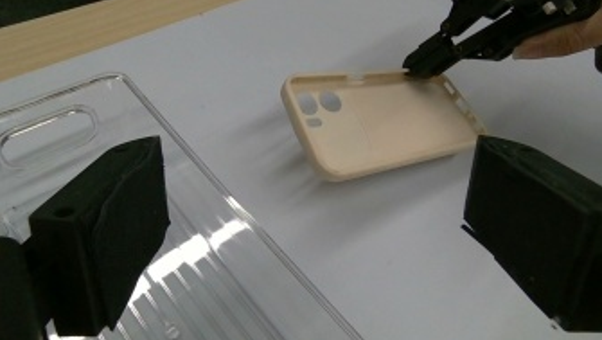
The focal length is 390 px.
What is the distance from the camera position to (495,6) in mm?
274

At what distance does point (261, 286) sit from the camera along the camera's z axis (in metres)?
0.24

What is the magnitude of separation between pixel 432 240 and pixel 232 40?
259 mm

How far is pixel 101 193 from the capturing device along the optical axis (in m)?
0.07

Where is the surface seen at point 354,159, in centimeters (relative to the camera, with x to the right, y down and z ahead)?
(3.6, -0.7, 26.1)

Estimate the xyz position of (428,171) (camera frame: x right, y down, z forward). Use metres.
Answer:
(0.106, 0.001, 0.327)

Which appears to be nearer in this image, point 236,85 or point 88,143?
point 88,143

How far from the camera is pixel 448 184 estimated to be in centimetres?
32.3

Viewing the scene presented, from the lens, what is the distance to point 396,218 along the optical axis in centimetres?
29.2

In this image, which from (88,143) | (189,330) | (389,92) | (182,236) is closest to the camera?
(189,330)

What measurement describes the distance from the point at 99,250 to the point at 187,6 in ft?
1.40

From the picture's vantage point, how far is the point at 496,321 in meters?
0.26

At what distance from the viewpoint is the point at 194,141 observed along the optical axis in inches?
11.74

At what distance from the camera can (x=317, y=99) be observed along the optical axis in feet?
0.90

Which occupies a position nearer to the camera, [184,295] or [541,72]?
[184,295]

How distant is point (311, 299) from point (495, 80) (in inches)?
12.92

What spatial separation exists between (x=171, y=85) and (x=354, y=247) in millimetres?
202

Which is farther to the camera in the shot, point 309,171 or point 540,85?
point 540,85

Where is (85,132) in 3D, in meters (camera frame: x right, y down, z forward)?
(-0.160, -0.028, 0.283)

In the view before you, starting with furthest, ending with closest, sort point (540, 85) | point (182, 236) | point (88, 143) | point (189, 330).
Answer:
point (540, 85) → point (88, 143) → point (182, 236) → point (189, 330)

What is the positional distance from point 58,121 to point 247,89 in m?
0.15

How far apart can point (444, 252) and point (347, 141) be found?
107mm

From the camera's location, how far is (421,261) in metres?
0.28
